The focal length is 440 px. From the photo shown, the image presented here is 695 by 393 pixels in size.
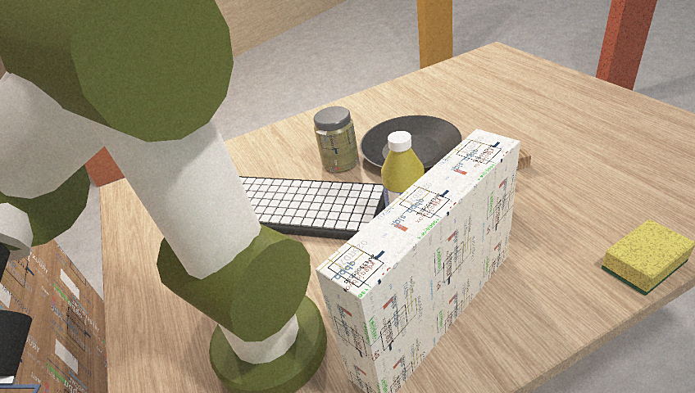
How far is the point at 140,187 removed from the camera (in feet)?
1.106

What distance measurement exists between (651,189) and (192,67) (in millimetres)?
681

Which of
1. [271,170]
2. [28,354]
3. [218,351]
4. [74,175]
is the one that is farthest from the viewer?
[271,170]

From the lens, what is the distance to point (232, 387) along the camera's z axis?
1.596 feet

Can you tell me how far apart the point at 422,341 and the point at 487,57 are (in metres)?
0.855

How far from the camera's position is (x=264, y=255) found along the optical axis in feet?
1.310

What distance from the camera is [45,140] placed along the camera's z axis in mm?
317

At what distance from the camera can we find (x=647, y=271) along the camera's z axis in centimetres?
51.4

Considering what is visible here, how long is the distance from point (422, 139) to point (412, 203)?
17.66 inches

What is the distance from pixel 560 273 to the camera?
1.878 ft

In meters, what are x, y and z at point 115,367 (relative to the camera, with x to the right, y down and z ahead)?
(-0.298, 0.220, 0.565)

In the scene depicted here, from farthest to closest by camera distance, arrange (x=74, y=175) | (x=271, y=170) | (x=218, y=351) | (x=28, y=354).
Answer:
(x=271, y=170) → (x=28, y=354) → (x=218, y=351) → (x=74, y=175)

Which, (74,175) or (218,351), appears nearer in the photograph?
(74,175)

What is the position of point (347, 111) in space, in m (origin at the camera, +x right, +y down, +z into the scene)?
(-0.001, -0.151, 0.780)

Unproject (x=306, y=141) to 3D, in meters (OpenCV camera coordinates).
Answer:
(-0.088, -0.117, 0.931)

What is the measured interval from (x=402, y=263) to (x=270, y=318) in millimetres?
147

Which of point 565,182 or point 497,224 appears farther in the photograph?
point 565,182

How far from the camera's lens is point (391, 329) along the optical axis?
0.416 metres

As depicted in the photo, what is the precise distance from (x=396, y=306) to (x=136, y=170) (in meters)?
0.249

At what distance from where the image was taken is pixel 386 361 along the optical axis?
434mm

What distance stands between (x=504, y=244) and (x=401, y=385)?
227 millimetres

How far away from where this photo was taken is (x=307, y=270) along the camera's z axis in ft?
1.515

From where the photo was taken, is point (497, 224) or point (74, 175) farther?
point (497, 224)
